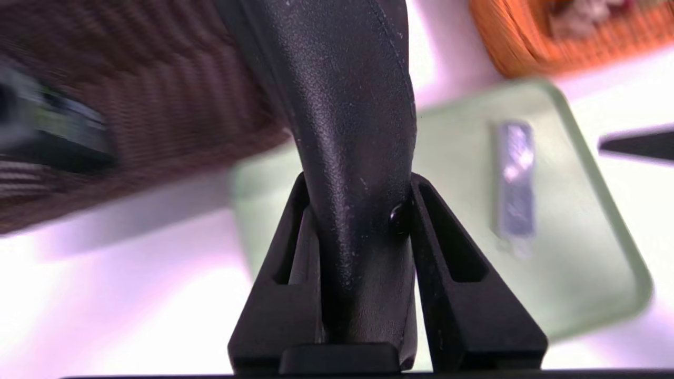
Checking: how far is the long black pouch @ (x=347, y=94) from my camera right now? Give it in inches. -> 3.6 inches
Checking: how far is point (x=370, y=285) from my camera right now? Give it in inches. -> 4.4 inches
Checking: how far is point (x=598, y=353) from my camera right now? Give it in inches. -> 13.1 inches
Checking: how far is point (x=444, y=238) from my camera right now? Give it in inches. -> 4.2 inches
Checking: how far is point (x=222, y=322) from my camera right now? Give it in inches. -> 13.2 inches
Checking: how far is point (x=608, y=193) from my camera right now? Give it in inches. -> 14.6 inches
